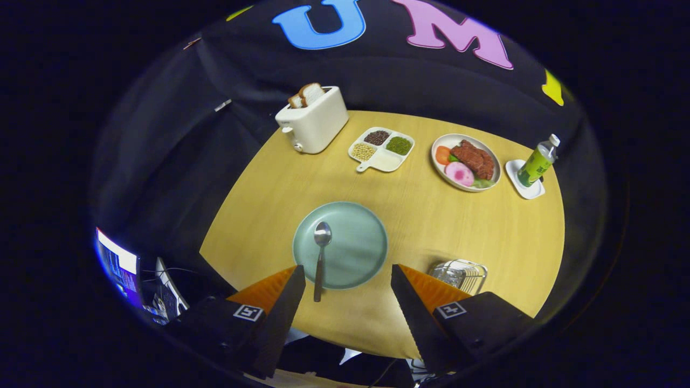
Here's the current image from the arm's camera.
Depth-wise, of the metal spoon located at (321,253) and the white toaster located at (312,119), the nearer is the metal spoon.
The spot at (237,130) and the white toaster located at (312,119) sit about 68 cm from each other.
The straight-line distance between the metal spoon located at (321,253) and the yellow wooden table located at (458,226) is 30 cm.
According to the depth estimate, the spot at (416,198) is 38 cm from the camera.
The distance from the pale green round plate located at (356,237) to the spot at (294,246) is 14 cm.
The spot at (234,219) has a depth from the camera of 47 cm.
